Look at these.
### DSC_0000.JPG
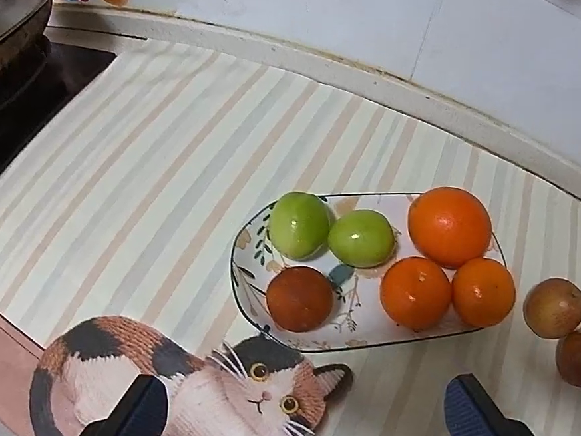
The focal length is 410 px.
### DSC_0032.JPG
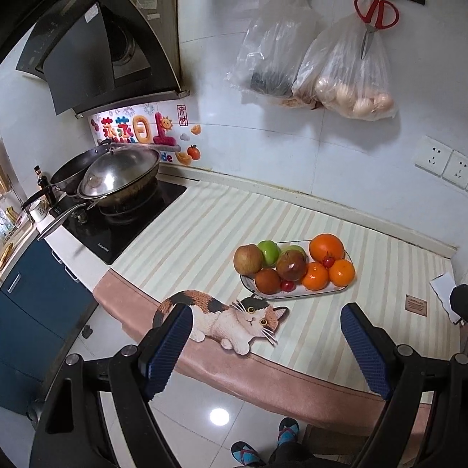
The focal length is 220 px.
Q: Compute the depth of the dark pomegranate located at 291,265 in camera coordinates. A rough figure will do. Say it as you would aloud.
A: forty-five centimetres
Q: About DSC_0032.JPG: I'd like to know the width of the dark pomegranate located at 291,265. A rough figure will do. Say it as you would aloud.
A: six centimetres
